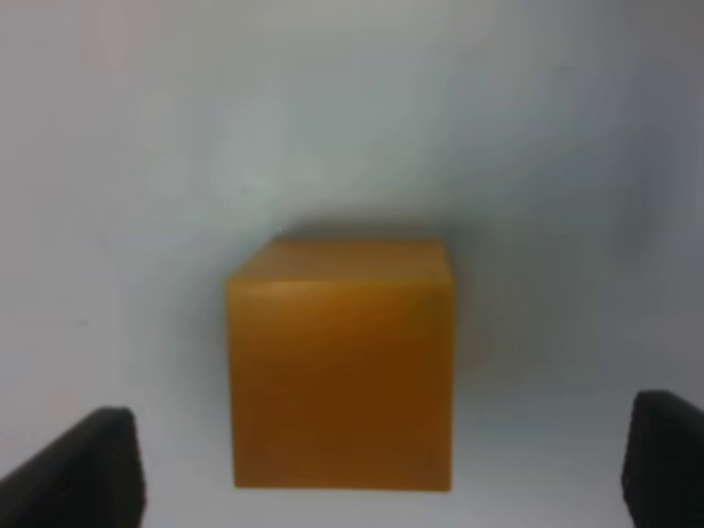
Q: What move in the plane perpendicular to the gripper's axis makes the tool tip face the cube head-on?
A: Left: 4 mm and up: 12 mm
